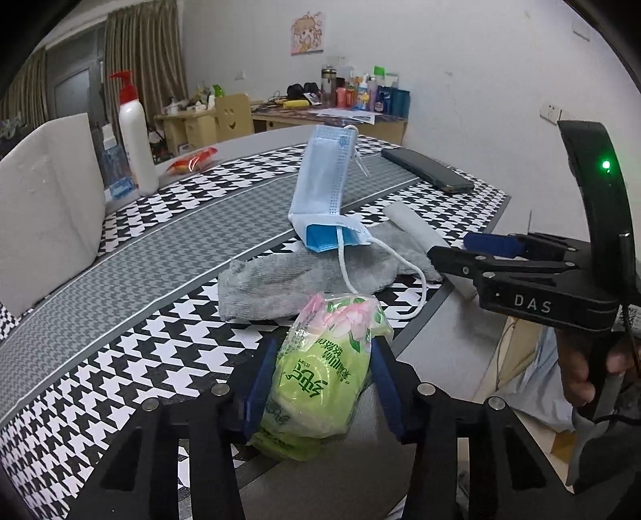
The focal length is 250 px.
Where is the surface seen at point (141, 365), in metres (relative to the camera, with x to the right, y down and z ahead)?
(-0.110, 0.053, 0.113)

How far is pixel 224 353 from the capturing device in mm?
127

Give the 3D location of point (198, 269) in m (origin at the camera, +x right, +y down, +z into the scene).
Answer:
(-0.096, -0.007, 0.173)

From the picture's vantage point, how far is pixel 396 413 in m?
0.07

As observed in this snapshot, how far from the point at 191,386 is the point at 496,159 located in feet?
3.90

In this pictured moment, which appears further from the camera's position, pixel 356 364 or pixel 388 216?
pixel 388 216

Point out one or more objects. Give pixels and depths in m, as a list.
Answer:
- folded blue face mask (321,192): 0.209 m
- grey sock (289,280): 0.138 m
- green tissue pack (321,372): 0.091 m
- red packet (192,160): 0.314 m

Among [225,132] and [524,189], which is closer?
[524,189]

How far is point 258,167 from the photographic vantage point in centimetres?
32.3

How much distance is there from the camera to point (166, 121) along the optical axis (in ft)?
6.08

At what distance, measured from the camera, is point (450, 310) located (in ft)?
0.50

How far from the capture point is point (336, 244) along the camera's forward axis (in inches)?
5.63

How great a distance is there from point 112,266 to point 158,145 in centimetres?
298.7

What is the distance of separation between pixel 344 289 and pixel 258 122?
3.623ft

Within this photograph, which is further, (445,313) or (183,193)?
(183,193)

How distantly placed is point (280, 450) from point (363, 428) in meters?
0.04

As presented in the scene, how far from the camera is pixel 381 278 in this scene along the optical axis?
0.521ft

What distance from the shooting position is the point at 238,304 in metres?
0.12
